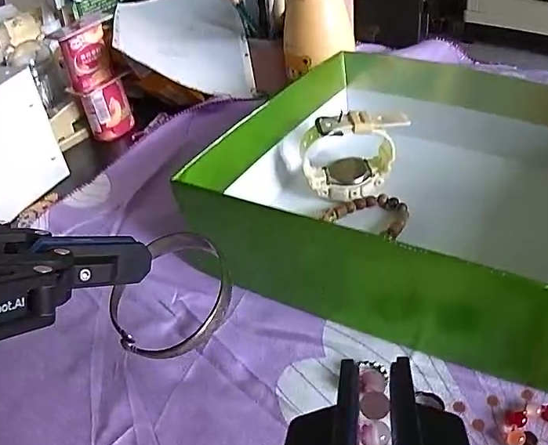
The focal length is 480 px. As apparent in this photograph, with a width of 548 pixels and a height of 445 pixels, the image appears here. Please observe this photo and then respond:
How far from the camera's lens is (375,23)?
5.624ft

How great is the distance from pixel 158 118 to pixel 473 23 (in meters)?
1.632

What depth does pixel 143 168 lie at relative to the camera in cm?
43.1

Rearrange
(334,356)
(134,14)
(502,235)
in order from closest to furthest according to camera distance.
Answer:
(334,356) < (502,235) < (134,14)

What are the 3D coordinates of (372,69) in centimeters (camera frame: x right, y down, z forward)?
(7.8, -12.8, 38.0)

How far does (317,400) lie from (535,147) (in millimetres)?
255

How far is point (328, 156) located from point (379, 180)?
0.066m

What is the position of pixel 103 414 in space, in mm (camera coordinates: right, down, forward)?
(-100, 103, 243)

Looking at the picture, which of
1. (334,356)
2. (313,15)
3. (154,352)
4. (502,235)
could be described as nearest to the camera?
(334,356)

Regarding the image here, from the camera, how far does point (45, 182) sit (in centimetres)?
44.6

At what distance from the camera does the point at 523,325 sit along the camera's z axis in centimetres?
18.2

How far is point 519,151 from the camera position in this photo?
342 millimetres

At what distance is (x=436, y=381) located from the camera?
0.729 feet

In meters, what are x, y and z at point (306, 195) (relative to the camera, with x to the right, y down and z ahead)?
(0.024, -0.020, 0.356)

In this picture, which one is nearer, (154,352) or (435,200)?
(154,352)

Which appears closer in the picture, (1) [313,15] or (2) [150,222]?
(2) [150,222]

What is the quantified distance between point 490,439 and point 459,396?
0.094ft

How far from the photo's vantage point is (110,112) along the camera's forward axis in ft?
1.607

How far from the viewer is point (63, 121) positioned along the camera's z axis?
511mm

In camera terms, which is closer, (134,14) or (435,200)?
(435,200)

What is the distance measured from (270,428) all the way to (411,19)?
1.718 m

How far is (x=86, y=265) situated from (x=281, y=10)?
1.341 ft

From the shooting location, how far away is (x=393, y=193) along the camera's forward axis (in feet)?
1.124
